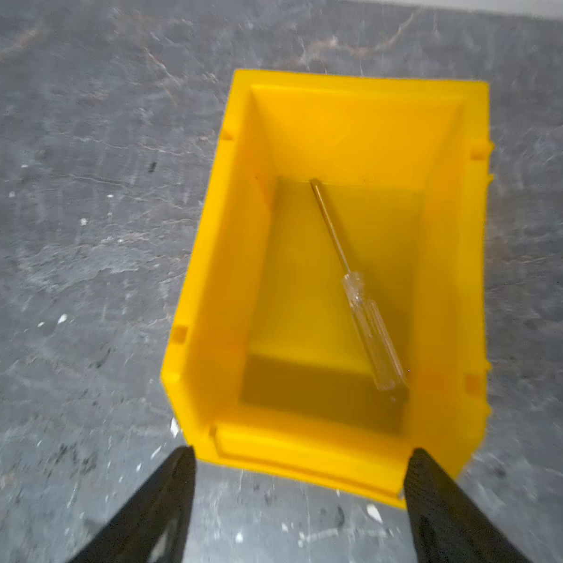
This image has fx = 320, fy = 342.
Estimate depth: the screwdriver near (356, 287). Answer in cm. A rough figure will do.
20 centimeters from the camera.
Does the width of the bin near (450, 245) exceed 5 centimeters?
yes
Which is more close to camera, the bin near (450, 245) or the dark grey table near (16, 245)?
The bin is nearer the lens.
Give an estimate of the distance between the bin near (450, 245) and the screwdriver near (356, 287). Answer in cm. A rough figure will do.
It's about 8 centimeters.
